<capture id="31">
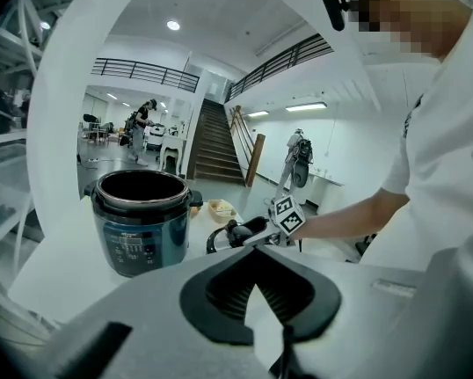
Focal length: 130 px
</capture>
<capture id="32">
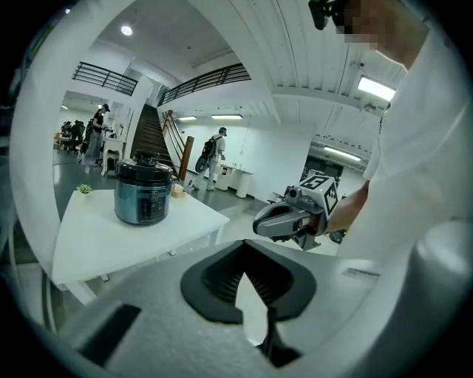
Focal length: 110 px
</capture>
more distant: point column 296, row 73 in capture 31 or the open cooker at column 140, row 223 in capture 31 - point column 296, row 73 in capture 31
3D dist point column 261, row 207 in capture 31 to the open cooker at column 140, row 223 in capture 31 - 217 cm
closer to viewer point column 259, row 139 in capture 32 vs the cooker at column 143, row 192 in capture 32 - the cooker at column 143, row 192 in capture 32
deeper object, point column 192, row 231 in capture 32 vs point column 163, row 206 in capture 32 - point column 192, row 231 in capture 32
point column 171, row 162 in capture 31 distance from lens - 296 cm
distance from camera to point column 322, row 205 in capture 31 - 236 cm
